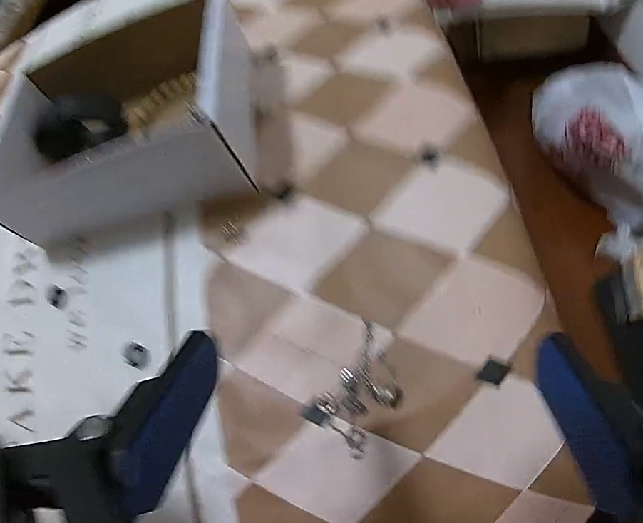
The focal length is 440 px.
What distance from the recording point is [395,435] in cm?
19.3

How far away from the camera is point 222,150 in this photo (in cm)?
21.3

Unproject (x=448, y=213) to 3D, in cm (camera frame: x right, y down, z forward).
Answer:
(6.6, -2.5, 22.2)

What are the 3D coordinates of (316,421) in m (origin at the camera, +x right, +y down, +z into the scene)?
(-0.004, 0.077, 0.204)

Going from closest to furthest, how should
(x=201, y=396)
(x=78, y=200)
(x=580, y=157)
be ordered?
(x=201, y=396) < (x=78, y=200) < (x=580, y=157)

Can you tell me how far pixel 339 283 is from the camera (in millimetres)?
224

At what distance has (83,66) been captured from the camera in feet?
0.891

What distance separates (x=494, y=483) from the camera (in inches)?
6.84

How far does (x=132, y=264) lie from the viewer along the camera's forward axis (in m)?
0.258

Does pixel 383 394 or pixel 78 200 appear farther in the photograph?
pixel 78 200

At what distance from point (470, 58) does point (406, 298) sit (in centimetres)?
69.8

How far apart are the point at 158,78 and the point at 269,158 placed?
0.410 ft

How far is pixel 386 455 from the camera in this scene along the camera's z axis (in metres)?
0.191

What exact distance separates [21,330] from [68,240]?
0.253ft

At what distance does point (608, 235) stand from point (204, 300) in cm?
64.0

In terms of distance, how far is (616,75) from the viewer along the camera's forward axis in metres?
0.542

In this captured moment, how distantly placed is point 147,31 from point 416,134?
0.648 feet

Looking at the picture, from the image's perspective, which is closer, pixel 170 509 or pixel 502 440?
pixel 502 440

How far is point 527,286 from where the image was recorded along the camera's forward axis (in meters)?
0.200

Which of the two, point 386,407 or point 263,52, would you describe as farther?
point 263,52

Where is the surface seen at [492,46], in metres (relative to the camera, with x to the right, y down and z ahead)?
(0.299, -0.381, 0.671)

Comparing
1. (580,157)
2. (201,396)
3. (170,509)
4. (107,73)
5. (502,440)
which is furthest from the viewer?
(580,157)

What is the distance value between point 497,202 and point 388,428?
12.8 cm
